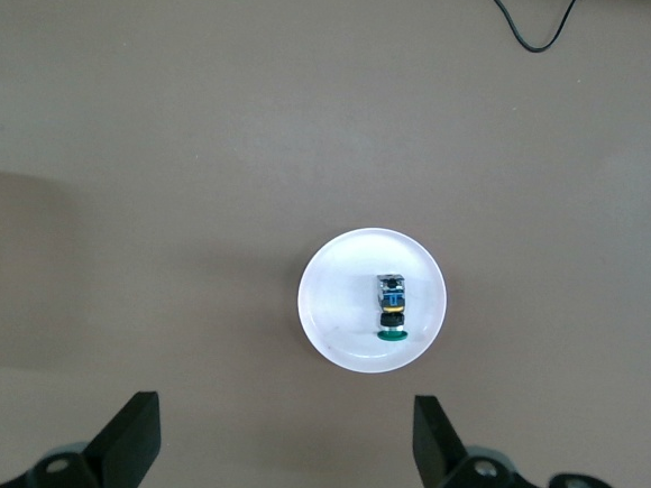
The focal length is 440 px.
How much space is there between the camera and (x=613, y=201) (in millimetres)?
550

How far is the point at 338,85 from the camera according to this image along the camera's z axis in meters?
0.536

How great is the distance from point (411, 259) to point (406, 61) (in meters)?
0.245

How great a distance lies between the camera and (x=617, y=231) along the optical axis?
21.78 inches

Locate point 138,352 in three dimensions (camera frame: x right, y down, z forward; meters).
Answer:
(-0.247, 0.144, 0.567)

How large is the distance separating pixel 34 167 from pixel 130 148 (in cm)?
12.8

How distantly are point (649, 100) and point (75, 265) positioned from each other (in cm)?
75.2

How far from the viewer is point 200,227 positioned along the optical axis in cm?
55.2

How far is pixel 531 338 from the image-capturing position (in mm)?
566

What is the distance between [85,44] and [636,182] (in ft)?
2.329

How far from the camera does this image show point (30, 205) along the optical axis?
0.549 metres

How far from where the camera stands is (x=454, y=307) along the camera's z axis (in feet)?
1.844

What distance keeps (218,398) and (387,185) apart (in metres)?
0.357

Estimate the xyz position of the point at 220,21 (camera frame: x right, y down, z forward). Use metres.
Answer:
(-0.129, -0.272, 0.529)

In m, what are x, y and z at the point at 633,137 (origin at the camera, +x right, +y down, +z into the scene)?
(0.384, -0.133, 0.542)

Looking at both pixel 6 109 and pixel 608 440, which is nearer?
pixel 6 109

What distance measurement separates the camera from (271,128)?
54.1 centimetres

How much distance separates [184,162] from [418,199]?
0.298 metres

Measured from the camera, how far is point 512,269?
558 mm

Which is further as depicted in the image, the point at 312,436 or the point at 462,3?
the point at 312,436

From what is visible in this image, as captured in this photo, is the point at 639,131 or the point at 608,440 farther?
the point at 608,440
